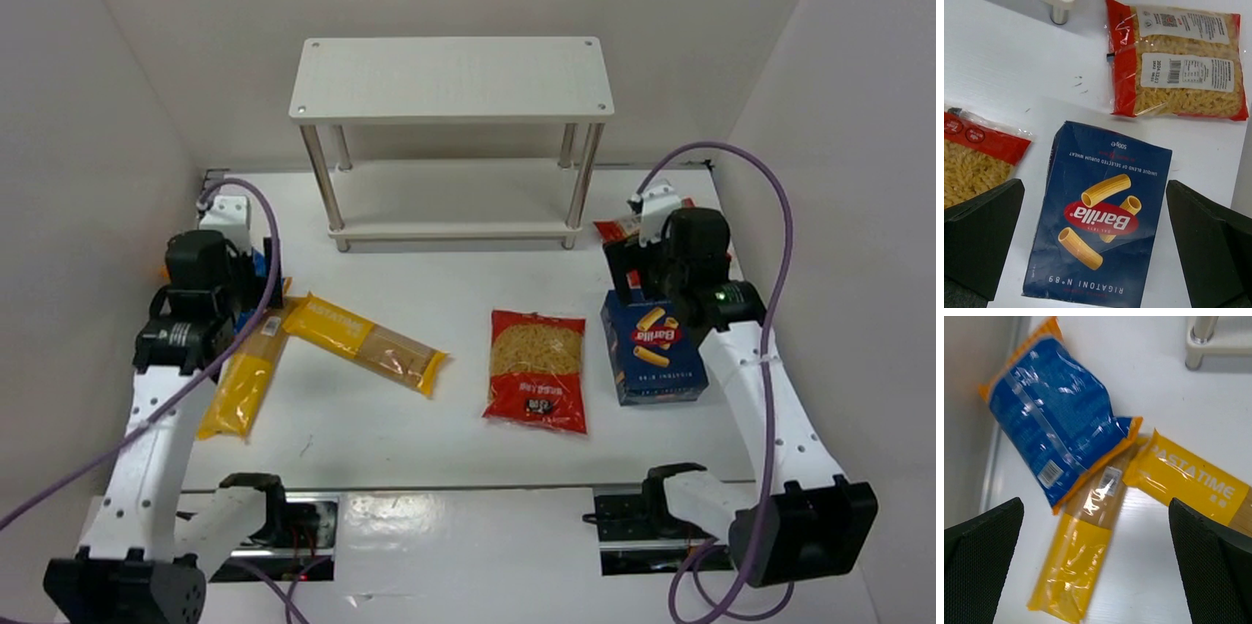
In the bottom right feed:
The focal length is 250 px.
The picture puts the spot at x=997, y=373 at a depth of 47 cm.
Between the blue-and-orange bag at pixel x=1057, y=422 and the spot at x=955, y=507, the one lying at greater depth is the spot at x=955, y=507.
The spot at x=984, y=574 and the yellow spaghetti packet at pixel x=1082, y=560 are 26 cm apart.
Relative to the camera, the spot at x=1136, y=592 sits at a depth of 35 cm.
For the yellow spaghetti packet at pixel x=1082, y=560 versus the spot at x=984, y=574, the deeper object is the yellow spaghetti packet at pixel x=1082, y=560.
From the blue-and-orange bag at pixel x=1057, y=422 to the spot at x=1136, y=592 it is 26 cm.
